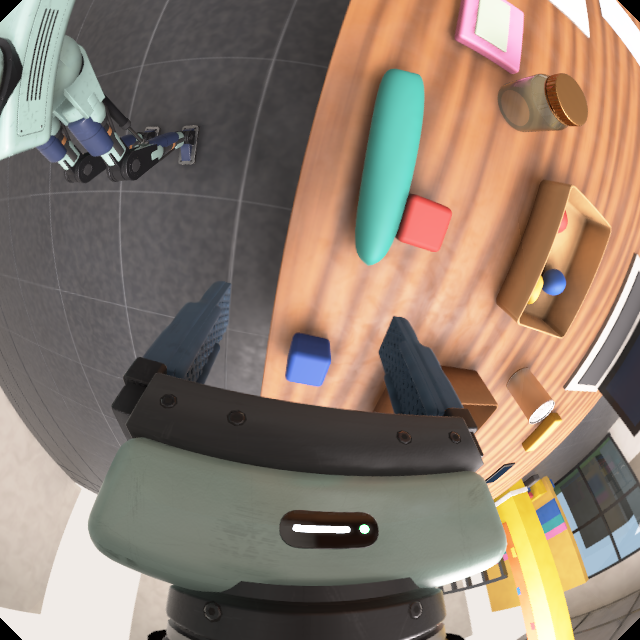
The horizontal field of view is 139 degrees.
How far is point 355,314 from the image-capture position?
334 mm

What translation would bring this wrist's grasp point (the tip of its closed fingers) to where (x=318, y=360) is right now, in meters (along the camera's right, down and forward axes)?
(0.004, 0.048, 0.155)

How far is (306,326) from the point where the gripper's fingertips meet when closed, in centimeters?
18.9

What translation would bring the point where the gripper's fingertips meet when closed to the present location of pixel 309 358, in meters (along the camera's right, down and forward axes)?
(-0.006, 0.045, 0.153)

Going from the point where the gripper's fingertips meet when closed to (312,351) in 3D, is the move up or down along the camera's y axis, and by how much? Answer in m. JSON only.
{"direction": "down", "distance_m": 0.038}

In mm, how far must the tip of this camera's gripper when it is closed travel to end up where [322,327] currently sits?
190

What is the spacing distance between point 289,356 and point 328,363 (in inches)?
1.94

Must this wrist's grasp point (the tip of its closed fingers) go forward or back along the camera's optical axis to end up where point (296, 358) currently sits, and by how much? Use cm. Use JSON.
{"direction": "forward", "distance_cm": 15.2}

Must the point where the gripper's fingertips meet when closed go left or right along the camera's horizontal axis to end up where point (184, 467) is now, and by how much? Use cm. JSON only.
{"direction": "left", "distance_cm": 2.1}

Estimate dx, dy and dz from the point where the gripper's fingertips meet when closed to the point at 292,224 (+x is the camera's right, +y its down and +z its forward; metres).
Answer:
(-0.024, -0.105, 0.122)

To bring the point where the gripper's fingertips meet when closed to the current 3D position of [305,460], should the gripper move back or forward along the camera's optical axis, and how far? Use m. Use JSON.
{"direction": "back", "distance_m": 0.101}

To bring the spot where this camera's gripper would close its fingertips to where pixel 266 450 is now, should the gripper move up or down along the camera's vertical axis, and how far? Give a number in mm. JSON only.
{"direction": "down", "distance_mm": 29}

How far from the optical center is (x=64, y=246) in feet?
3.049

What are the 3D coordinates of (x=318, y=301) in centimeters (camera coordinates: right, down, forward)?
(-0.2, -2.3, 32.4)

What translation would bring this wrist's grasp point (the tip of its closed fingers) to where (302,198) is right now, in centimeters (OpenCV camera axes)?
(-1.3, -13.0, 10.7)

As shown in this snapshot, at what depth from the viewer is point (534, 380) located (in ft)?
1.199

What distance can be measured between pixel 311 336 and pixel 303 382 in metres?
0.060

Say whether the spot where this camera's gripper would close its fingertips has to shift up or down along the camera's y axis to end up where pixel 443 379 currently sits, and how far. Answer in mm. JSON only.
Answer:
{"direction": "down", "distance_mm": 27}

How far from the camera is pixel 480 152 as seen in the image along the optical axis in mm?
225

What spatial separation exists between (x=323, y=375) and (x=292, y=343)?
0.181 feet
